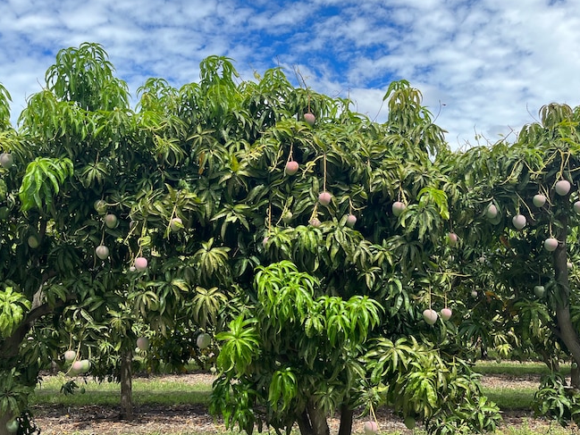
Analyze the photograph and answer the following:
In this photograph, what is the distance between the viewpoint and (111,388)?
11365 mm

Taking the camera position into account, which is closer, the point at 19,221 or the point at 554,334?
the point at 19,221

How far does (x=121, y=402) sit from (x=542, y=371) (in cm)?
1073

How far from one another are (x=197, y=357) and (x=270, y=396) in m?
2.30

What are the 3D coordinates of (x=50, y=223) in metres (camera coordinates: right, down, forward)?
(-1.98, 0.05, 4.51)

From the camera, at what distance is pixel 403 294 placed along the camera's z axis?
12.1 feet

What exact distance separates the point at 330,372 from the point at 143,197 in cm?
164

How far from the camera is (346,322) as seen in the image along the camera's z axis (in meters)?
3.05

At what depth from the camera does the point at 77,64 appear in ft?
13.3

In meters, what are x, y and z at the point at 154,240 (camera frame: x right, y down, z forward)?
(-0.93, 0.16, 3.77)

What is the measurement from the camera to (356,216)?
157 inches

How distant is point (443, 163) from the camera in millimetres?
4517

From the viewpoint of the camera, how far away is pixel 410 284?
13.2 feet

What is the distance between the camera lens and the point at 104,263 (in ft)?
13.2

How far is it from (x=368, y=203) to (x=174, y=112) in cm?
156

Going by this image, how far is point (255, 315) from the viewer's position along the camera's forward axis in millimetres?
3395

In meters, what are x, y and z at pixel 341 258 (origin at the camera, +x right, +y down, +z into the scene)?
(0.34, 0.27, 3.71)

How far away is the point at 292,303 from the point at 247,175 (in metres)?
1.03

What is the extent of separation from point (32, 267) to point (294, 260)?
2.01 meters

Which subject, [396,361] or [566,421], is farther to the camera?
[566,421]

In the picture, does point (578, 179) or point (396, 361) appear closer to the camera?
point (396, 361)
